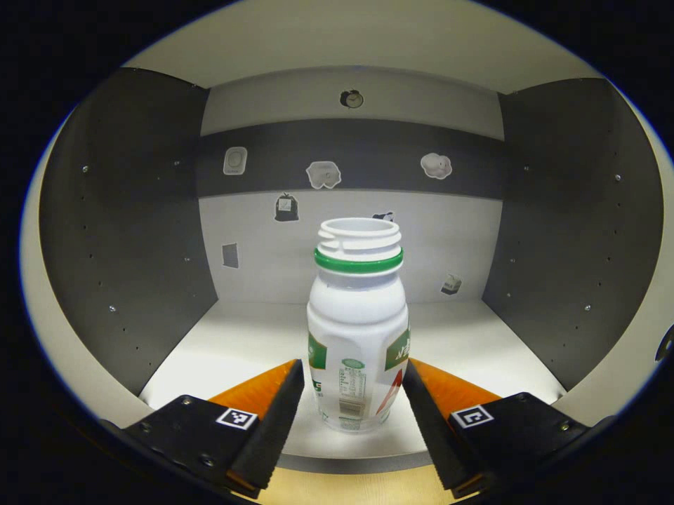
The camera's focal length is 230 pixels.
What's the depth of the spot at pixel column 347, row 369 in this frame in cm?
9.0 centimeters

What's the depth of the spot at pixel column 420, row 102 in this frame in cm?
24.3 centimeters

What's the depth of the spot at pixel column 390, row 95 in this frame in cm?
24.2 centimeters

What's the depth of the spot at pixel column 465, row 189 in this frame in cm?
28.7 centimeters

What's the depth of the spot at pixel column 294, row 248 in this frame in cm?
32.9 centimeters

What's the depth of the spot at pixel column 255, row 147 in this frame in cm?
27.3 centimeters

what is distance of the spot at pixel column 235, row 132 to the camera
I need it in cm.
26.3 centimeters

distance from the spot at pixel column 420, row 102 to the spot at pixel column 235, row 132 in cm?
27.6 centimeters

